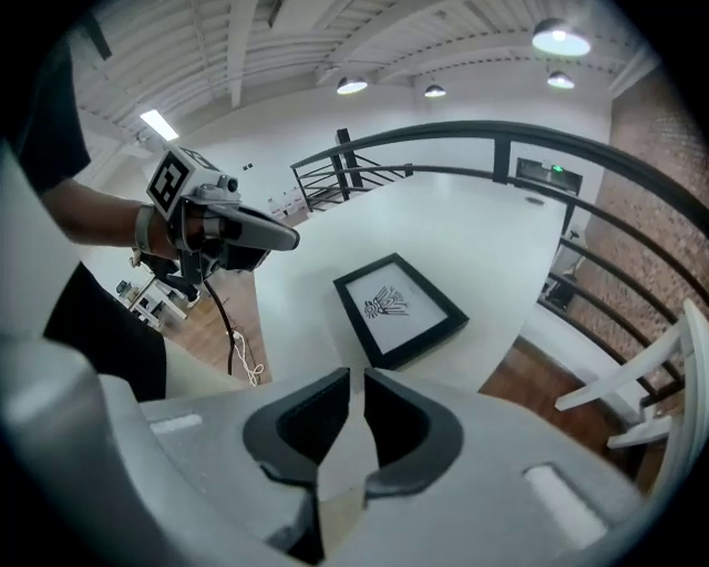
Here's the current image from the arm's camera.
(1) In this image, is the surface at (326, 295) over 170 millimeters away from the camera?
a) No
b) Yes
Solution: b
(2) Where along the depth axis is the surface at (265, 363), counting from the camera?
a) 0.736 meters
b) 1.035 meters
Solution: b
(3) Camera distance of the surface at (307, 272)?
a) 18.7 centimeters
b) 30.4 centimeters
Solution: b
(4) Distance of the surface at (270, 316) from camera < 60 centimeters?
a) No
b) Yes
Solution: b
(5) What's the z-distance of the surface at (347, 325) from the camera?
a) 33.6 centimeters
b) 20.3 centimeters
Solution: b
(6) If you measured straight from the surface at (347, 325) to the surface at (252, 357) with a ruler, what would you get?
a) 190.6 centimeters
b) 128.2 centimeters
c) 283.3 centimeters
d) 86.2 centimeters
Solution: b
